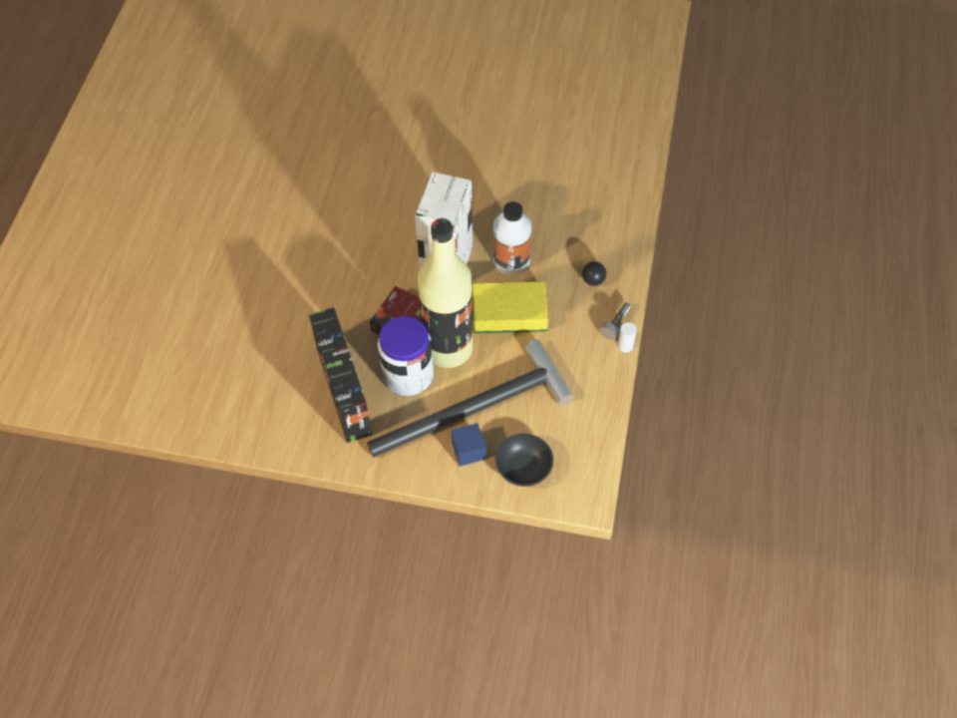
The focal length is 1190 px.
Given 2.5 m, is the cylinder at [627, 337] nearer the camera than that?
yep
How far from the camera would you say the jar at [406, 355] is (meters)? Number only.
1.71
Let me know the depth of the bottle at [446, 298]. Answer in meters. Number only.
1.67
0.69 m: is the box at [341, 375] farther than that from the camera?
yep
How far from the point at [362, 302] is the bottle at [446, 298] (meters)? Number only.
0.26
Checking: how far is the point at [557, 538] from my camera right now (meters)? Number only.
2.55
From the viewpoint of this shot, is the point at [485, 143] under 5 m away?
yep
The point at [362, 302] — depth (meters)? Number only.
1.89
